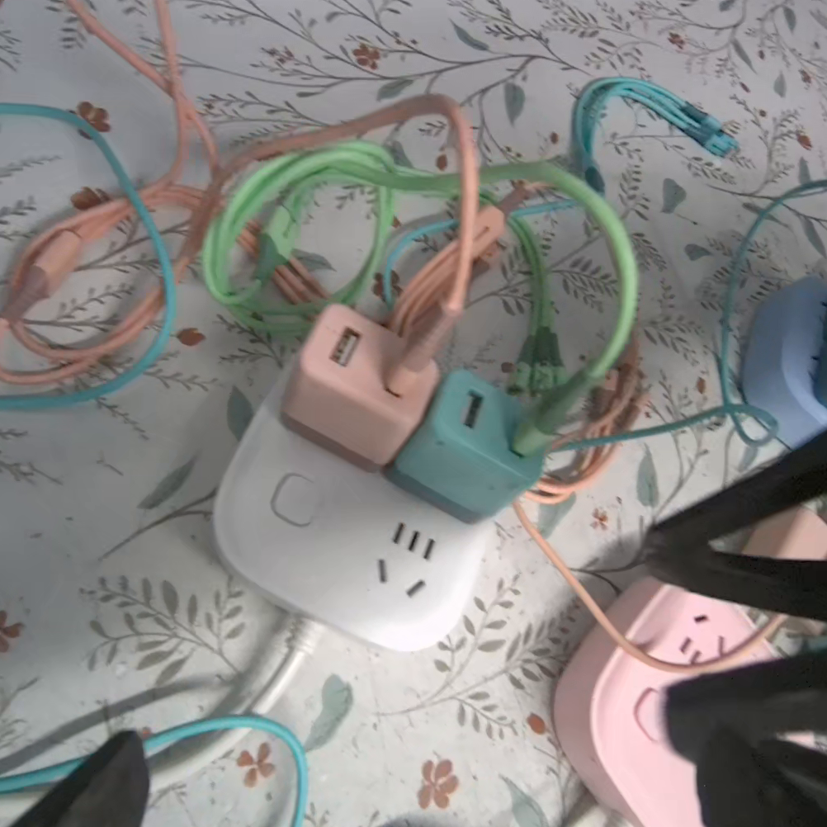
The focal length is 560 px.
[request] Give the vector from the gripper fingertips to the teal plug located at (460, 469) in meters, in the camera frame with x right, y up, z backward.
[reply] (0.014, 0.042, -0.085)
